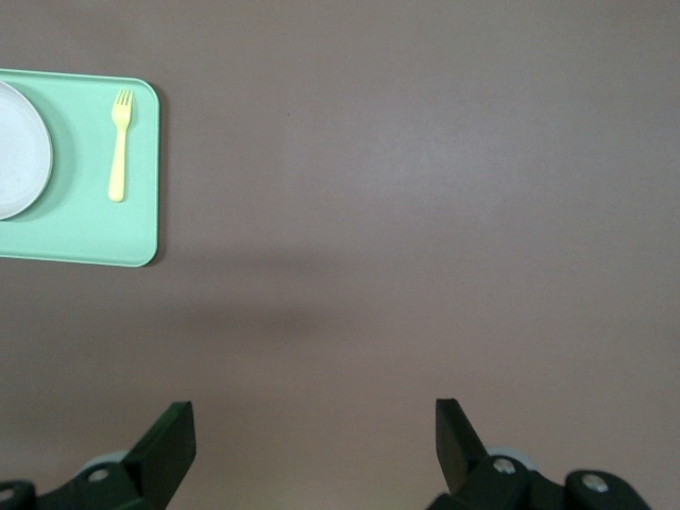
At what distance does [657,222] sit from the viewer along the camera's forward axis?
57.3 centimetres

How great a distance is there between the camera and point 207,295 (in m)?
0.612

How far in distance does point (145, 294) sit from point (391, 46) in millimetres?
503

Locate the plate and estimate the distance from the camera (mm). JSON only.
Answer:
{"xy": [18, 150], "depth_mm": 581}

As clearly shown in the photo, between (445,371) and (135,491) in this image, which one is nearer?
(135,491)

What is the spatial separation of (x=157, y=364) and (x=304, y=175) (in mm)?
367

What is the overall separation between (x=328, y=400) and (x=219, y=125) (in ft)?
1.425

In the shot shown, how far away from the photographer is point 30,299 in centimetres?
62.2

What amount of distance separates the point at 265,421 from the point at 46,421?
1.158 feet

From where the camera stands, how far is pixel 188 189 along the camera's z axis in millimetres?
592

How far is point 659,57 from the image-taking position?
1.782ft

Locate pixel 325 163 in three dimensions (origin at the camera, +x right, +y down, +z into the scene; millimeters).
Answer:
(-24, -132, 579)

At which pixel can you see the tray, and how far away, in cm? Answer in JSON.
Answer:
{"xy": [97, 227], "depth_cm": 60.0}

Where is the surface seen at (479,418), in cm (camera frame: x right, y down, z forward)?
(20.9, 24.6, 62.3)

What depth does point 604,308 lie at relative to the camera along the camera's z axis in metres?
0.593

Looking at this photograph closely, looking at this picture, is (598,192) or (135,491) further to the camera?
(598,192)

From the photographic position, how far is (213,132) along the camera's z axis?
0.579 m

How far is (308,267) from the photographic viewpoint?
1.972 feet

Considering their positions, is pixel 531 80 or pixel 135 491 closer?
pixel 135 491

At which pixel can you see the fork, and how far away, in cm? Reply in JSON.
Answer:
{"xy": [119, 143], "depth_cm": 58.1}
